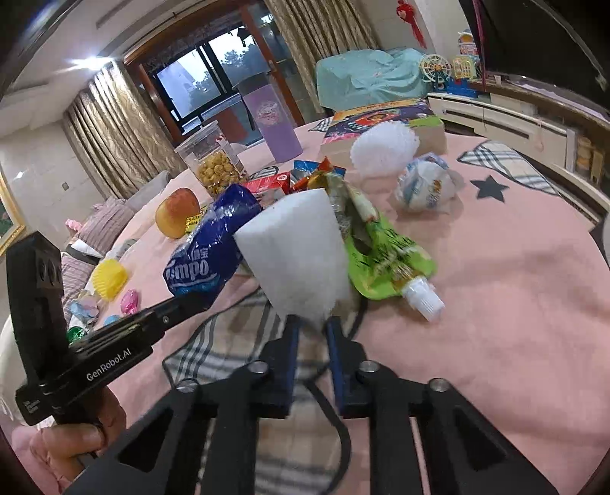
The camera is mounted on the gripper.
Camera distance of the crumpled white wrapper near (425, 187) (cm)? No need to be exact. 17 cm
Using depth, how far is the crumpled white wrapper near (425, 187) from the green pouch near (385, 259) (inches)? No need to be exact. 3 in
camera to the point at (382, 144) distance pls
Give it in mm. 217 mm
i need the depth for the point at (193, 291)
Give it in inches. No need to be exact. 6 in
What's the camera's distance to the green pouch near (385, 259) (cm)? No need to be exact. 15 cm
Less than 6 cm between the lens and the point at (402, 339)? nope
